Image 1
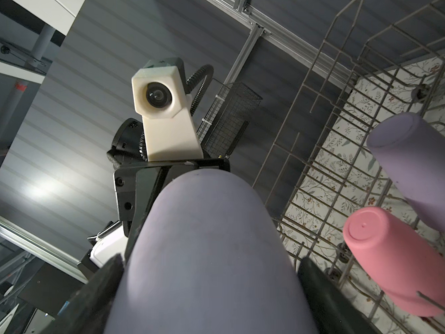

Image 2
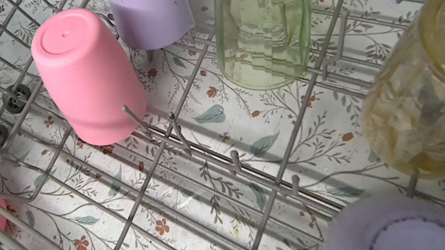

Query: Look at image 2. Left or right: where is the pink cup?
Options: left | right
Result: left
